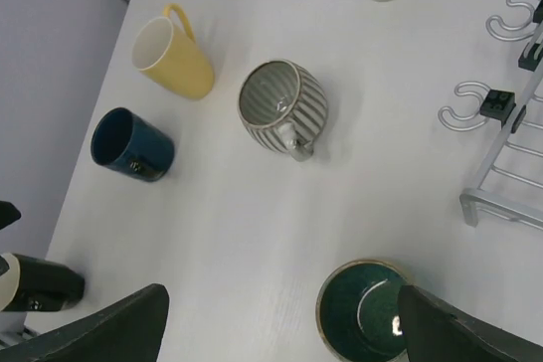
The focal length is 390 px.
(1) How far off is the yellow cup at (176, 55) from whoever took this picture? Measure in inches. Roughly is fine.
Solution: 21
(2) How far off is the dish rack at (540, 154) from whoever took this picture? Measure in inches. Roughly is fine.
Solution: 14
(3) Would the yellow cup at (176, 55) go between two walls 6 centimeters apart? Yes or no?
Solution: No.
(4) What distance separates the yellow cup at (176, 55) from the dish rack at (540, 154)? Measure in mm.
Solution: 452
